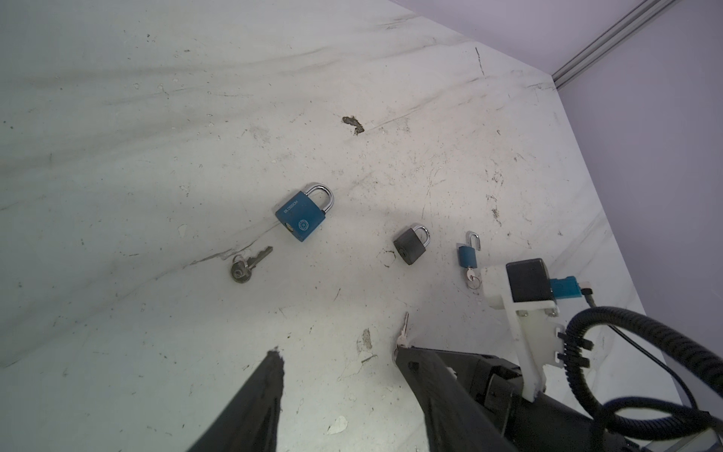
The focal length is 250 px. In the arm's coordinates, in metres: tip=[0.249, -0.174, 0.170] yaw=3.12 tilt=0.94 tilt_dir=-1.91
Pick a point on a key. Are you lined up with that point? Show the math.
Key: pixel (242, 267)
Spot straight below the gripper: (283, 353)
Error right in the image ≈ -0.044 m
Error up in the image ≈ 0.066 m
Image right, in the arm's axes = (cos(yaw), sin(yaw)) = (cos(3.12), sin(3.12)) = (-1.000, 0.022)
Image up, in the arm's axes = (-sin(yaw), cos(yaw)) = (-0.022, -1.000)
Move = error right × image right + error up × image up = -0.044 × (-1.000, 0.022) + 0.066 × (-0.022, -1.000) = (0.043, -0.067) m
Goal = tip + move = (0.249, -0.174) + (0.043, -0.067) = (0.292, -0.241) m
Length of the move = √(0.043² + (-0.067)²) = 0.080 m
Lined up (within 0.02 m)? 0.080 ≥ 0.02, so no
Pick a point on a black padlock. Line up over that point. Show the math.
Black padlock: pixel (410, 247)
Spot straight below the gripper: (283, 353)
Error right in the image ≈ 0.132 m
Error up in the image ≈ 0.103 m
Image right, in the arm's axes = (cos(yaw), sin(yaw)) = (cos(3.12), sin(3.12)) = (-1.000, 0.022)
Image up, in the arm's axes = (-sin(yaw), cos(yaw)) = (-0.022, -1.000)
Move = error right × image right + error up × image up = 0.132 × (-1.000, 0.022) + 0.103 × (-0.022, -1.000) = (-0.134, -0.100) m
Goal = tip + move = (0.249, -0.174) + (-0.134, -0.100) = (0.115, -0.274) m
Length of the move = √((-0.134)² + (-0.100)²) = 0.167 m
Lined up already (within 0.02 m)? 0.167 ≥ 0.02, so no
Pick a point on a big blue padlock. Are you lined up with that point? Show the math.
Big blue padlock: pixel (299, 215)
Spot straight below the gripper: (283, 353)
Error right in the image ≈ 0.000 m
Error up in the image ≈ 0.116 m
Image right, in the arm's axes = (cos(yaw), sin(yaw)) = (cos(3.12), sin(3.12)) = (-1.000, 0.022)
Image up, in the arm's axes = (-sin(yaw), cos(yaw)) = (-0.022, -1.000)
Move = error right × image right + error up × image up = 0.000 × (-1.000, 0.022) + 0.116 × (-0.022, -1.000) = (-0.003, -0.116) m
Goal = tip + move = (0.249, -0.174) + (-0.003, -0.116) = (0.246, -0.290) m
Length of the move = √((-0.003)² + (-0.116)²) = 0.116 m
Lined up (within 0.02 m)? 0.116 ≥ 0.02, so no
